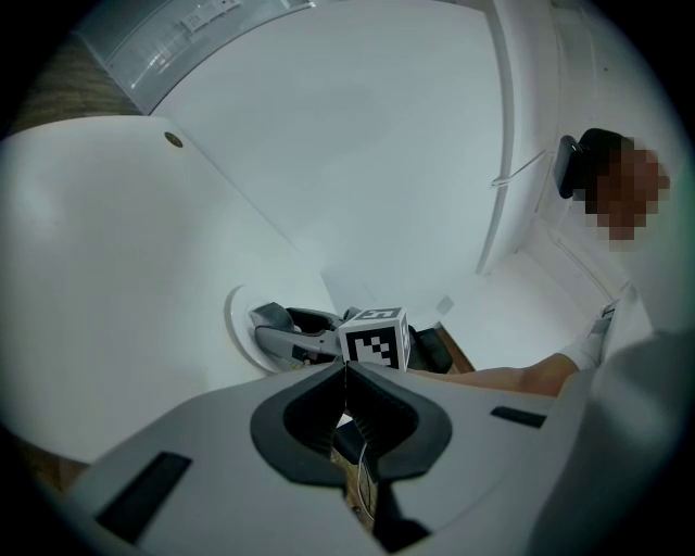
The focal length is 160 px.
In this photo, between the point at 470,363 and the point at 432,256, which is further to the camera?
the point at 470,363

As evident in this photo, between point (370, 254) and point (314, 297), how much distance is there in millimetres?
439

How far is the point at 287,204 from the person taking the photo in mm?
532

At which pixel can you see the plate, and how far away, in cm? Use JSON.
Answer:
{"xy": [236, 324], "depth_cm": 18.8}

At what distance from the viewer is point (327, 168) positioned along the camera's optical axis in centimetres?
49.8

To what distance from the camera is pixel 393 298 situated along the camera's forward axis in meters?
1.30

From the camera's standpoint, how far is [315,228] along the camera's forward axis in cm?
64.2

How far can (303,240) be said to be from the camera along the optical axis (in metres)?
0.66

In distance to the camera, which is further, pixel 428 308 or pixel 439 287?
pixel 428 308

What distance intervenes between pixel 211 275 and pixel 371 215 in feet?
2.13

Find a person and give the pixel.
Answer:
[608, 196]

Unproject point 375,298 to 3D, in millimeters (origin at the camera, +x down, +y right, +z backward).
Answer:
(142, 202, -1189)

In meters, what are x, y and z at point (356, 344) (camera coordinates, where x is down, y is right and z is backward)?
(0.069, 0.009, -0.163)

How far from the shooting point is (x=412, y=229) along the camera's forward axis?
848 millimetres

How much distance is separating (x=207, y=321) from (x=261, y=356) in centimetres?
8.1

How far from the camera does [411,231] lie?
85.8cm

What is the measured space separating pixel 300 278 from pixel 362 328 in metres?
0.40

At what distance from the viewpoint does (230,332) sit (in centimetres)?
17.5

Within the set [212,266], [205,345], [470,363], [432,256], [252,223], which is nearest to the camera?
[205,345]
